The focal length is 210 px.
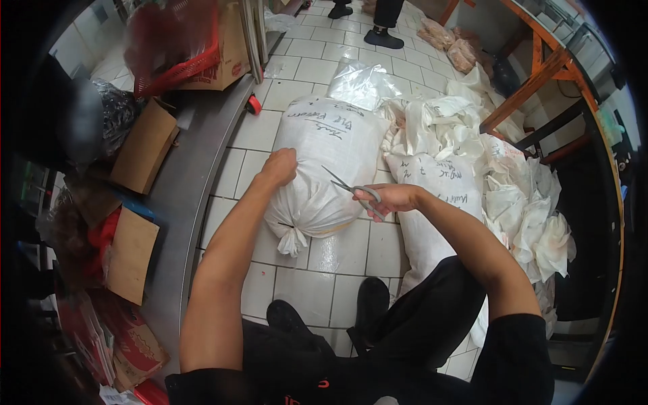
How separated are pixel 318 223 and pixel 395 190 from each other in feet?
0.815

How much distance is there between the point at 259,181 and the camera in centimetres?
39.2

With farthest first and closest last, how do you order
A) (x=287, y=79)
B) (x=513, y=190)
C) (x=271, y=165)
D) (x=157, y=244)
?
(x=287, y=79) → (x=513, y=190) → (x=157, y=244) → (x=271, y=165)

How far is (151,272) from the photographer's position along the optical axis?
0.461 m

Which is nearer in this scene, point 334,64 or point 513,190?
point 513,190

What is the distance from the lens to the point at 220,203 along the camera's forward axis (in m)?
0.705

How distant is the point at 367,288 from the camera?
669 mm

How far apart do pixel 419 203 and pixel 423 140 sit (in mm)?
392

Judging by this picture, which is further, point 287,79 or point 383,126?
point 287,79

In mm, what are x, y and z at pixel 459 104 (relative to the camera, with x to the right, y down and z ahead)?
(587, -424, 733)

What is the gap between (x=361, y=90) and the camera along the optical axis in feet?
2.894

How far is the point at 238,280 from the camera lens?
272mm

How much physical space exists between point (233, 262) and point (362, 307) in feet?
1.748

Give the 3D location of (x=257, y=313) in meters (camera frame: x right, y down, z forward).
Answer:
(-0.255, 0.409, 0.624)

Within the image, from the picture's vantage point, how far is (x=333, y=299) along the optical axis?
2.204 ft

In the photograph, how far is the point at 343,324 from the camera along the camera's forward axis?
2.129 ft

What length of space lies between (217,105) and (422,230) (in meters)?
0.825

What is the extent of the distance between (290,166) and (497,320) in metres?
0.493

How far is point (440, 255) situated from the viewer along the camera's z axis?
566mm

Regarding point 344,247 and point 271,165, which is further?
point 344,247

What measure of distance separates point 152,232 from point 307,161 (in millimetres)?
477

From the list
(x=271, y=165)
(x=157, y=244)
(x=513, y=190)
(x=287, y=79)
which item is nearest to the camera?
(x=271, y=165)

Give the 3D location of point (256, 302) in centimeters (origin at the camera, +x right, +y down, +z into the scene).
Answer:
(-26.0, 36.9, 64.0)
